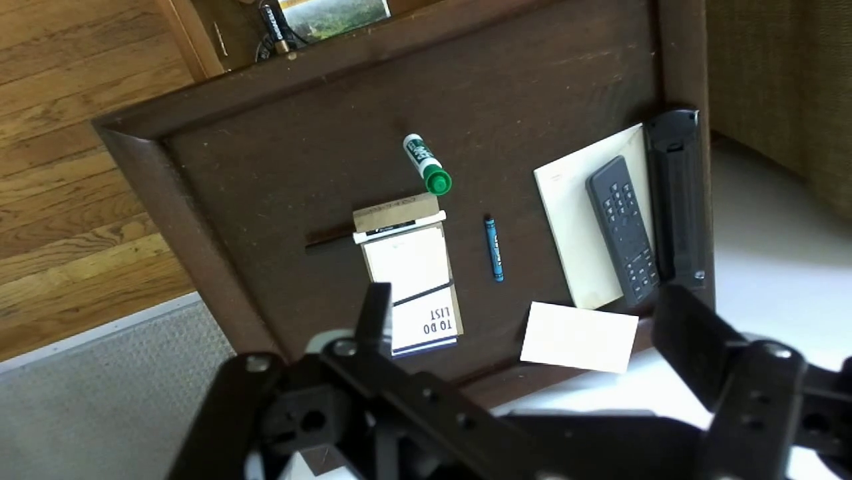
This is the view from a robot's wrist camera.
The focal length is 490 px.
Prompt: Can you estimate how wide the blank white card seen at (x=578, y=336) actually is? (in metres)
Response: Looks like 0.073 metres.

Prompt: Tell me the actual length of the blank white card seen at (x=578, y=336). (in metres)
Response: Maybe 0.130 metres.

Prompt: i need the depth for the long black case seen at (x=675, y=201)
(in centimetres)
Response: About 48.0 centimetres.

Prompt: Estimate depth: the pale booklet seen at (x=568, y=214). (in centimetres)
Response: Close to 50.3 centimetres.

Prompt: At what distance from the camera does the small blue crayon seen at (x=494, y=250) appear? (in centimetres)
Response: Roughly 50.6 centimetres from the viewpoint.

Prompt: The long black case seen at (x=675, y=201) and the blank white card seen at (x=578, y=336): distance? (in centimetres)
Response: Straight line: 18.6 centimetres.

